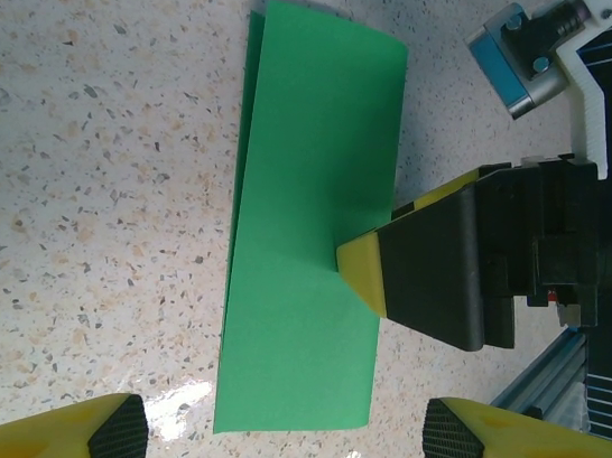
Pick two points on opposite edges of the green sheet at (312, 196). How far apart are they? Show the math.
Physical size ~ 21.1 cm
Endpoints: (291, 429), (330, 16)
Apparent size = sqrt((330 - 291)**2 + (429 - 16)**2) = 415 px
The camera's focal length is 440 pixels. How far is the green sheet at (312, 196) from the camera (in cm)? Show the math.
Distance = focal length * physical size / apparent size = 440 * 21.1 / 415 = 22.4 cm
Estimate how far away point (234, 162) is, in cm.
19.3
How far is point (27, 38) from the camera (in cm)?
13.6
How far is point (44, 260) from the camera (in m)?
0.143
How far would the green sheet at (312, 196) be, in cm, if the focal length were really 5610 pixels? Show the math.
Distance = focal length * physical size / apparent size = 5610 * 21.1 / 415 = 285.2 cm
